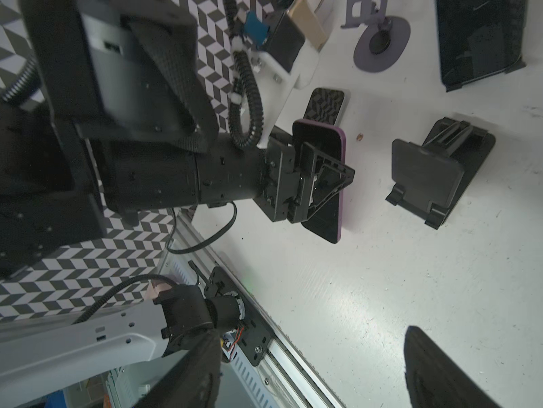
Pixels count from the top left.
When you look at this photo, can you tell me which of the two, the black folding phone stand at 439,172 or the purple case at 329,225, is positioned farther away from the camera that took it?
The purple case.
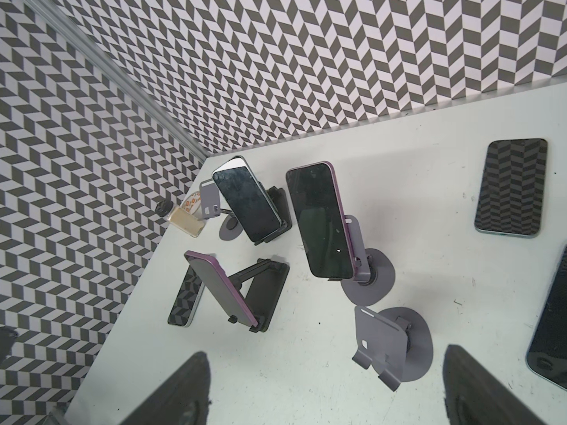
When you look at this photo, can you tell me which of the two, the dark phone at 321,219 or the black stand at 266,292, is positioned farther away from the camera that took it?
The black stand.
